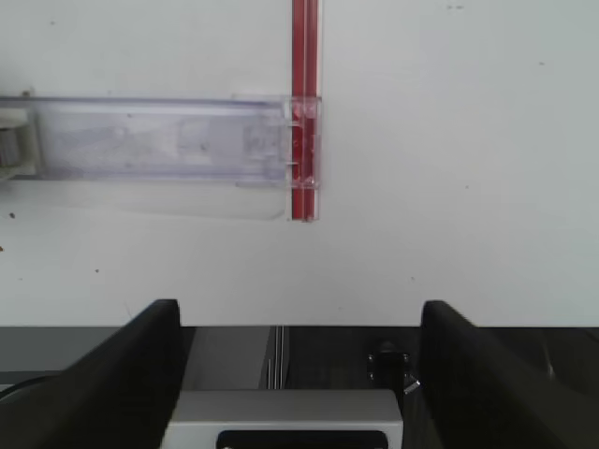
From where this photo was taken, how far away is the spot at pixel [71, 402]?
a. 1.7 inches
b. 2.9 inches
c. 1.0 inches
d. 0.6 inches
=> b. 2.9 inches
Which sits closer to the camera, the spot at pixel [240, 265] or the spot at pixel [346, 16], in this frame?
a. the spot at pixel [346, 16]
b. the spot at pixel [240, 265]
=> a. the spot at pixel [346, 16]
quick q: the spot at pixel [549, 135] farther from cam than the spot at pixel [330, 397]?
a. No
b. Yes
=> a. No
From the camera, how far is the spot at pixel [226, 310]?
a. 8.8 inches
b. 5.9 inches
=> a. 8.8 inches
